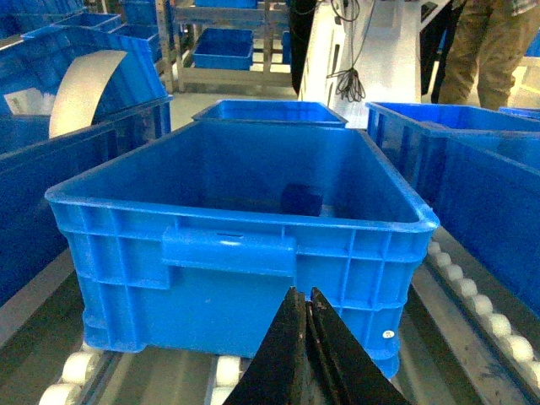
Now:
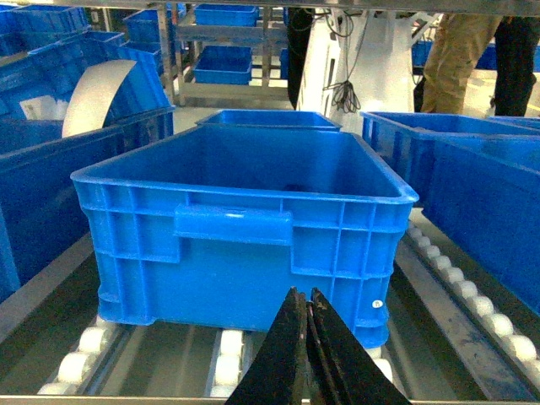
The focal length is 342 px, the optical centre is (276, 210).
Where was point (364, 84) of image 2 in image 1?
[369, 71]
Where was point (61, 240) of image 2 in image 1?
[46, 250]
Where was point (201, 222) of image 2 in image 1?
[192, 250]
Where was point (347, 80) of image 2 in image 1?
[352, 67]
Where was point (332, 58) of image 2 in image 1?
[337, 44]
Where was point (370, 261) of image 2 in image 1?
[382, 290]
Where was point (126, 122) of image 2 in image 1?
[119, 117]
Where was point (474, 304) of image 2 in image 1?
[489, 323]
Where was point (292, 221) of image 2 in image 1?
[295, 249]
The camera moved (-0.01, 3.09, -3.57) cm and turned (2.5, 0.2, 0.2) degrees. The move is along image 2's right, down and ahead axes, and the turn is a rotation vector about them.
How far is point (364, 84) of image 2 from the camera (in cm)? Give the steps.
Match in image 1: (369, 71)
Lens distortion: small
With the camera's turn undone = (369, 71) rotated by (-2.5, -0.2, -0.2) degrees = (366, 88)
Parallax in y = 88 − 84 = 4 px, too small to triangulate
Depth by eye ≈ 140.2 cm
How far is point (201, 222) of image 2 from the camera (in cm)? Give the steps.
Match in image 1: (192, 250)
Lens distortion: small
With the camera's turn undone = (192, 250) rotated by (-2.5, -0.2, -0.2) degrees = (190, 266)
Parallax in y = 266 − 222 = 44 px
Pixels from centre = 266 − 210 = 56 px
Depth = (focal length × move down − pixels from centre × move ahead) ÷ parallax = (342 × 3.09 − 56 × (-3.57)) ÷ 44 = (1056.78 − (-199.92)) ÷ 44 = 1256.7 ÷ 44 = 28.6 cm
